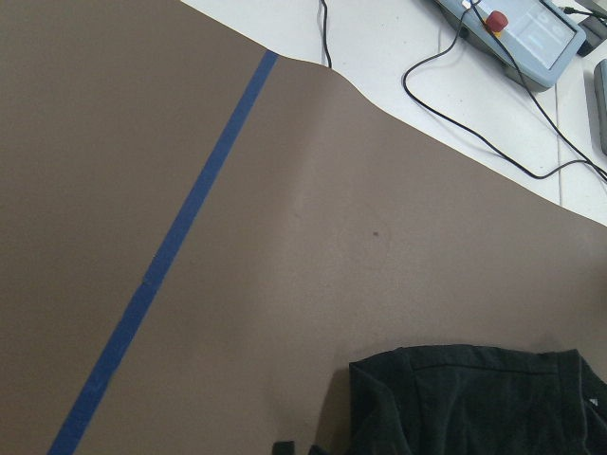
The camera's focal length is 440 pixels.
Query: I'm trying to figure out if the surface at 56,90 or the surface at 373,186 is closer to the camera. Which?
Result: surface at 56,90
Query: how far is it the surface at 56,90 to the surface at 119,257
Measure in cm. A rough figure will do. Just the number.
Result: 12
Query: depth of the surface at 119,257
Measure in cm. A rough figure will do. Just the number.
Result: 24
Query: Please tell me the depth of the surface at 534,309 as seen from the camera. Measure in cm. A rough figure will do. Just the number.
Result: 34
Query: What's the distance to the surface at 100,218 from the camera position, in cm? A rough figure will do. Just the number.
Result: 25
